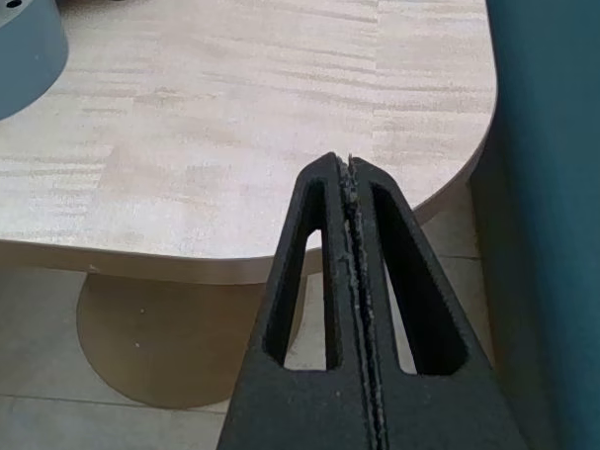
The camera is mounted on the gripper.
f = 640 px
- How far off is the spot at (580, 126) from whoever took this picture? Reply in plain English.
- The spot at (580, 126) has a depth from the camera of 79.2 cm.
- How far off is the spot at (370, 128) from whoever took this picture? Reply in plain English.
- The spot at (370, 128) has a depth from the camera of 33.1 cm.
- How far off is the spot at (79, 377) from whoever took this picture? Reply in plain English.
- The spot at (79, 377) has a depth from the camera of 102.2 cm.
